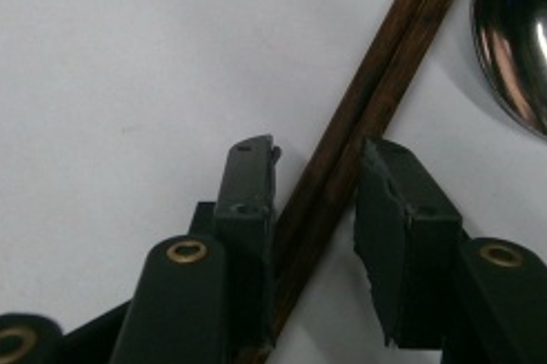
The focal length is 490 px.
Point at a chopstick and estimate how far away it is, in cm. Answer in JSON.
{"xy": [321, 198], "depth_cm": 10.9}
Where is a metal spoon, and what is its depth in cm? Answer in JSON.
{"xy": [543, 23], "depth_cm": 11.1}
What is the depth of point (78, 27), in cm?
12.6
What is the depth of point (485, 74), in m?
0.112
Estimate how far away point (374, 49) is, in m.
0.118
